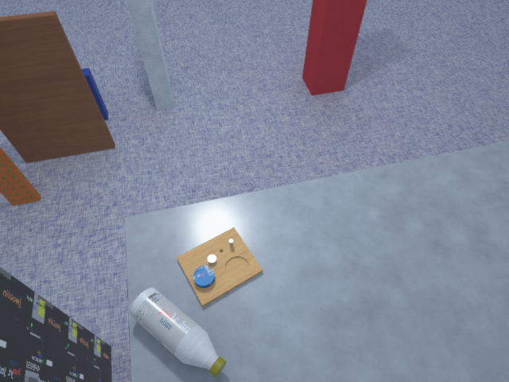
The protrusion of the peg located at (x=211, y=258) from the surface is 1.0 centimetres.
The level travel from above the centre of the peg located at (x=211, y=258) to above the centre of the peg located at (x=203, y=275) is 4.0 centimetres.
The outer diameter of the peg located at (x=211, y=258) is 1.8 centimetres.
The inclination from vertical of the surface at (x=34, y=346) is 0 degrees.
